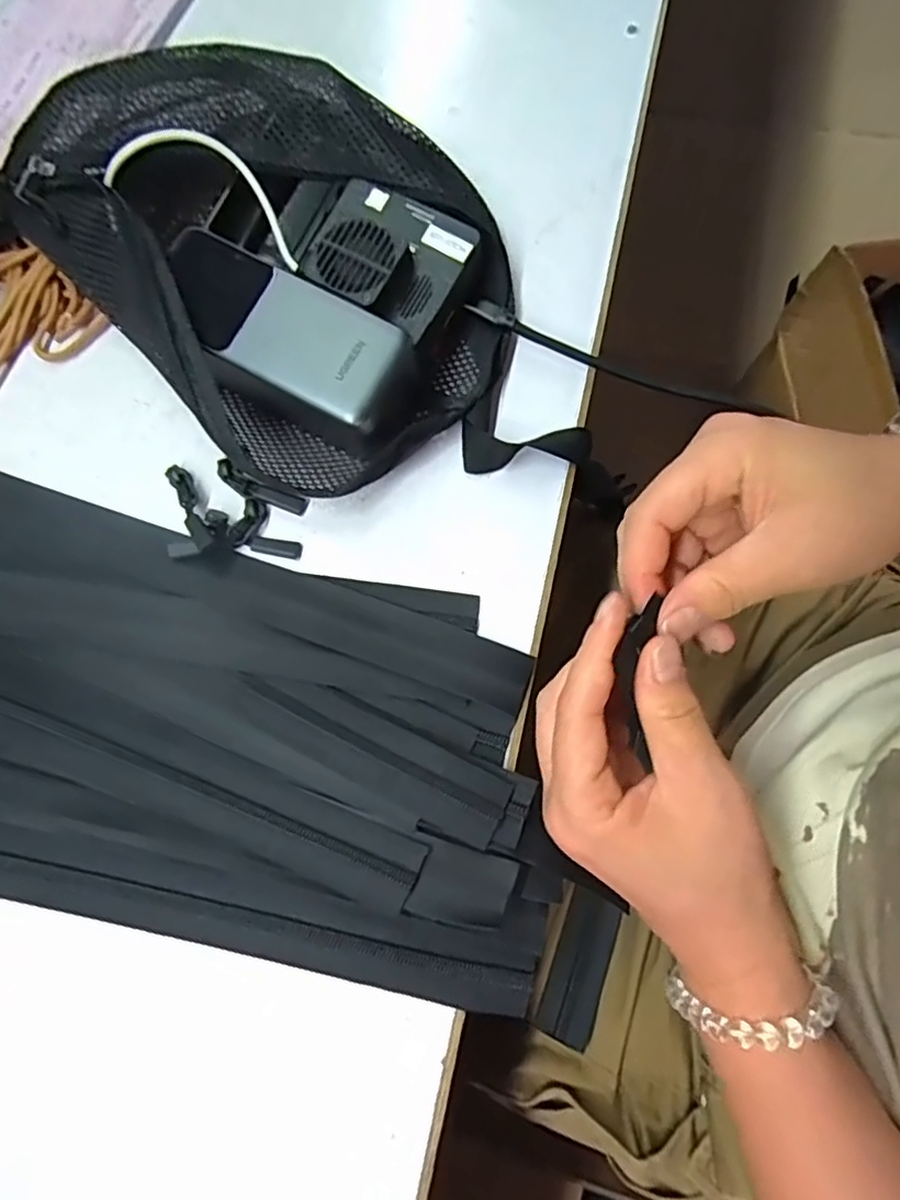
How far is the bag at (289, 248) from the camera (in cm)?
33.3
